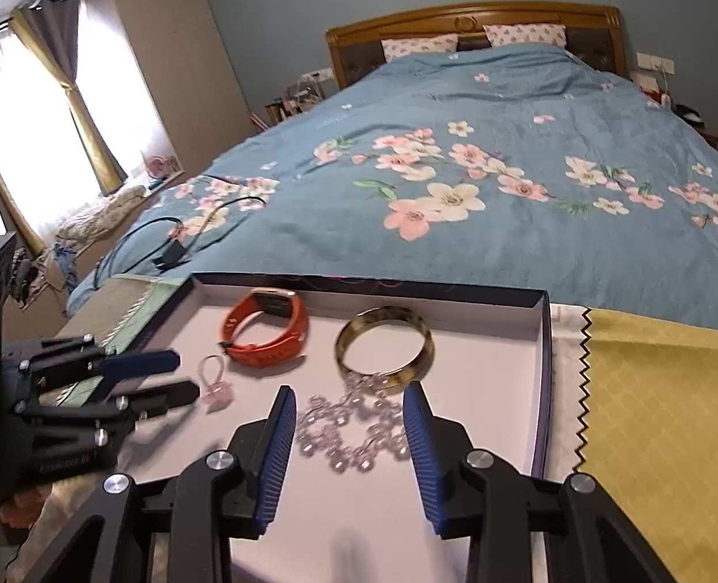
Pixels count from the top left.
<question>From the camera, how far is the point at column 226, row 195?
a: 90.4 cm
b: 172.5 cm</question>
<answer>a: 90.4 cm</answer>
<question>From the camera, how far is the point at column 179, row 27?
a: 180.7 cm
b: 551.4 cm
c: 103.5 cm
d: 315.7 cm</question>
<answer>a: 180.7 cm</answer>
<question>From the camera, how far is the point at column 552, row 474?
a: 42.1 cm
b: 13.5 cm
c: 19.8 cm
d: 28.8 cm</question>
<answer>b: 13.5 cm</answer>
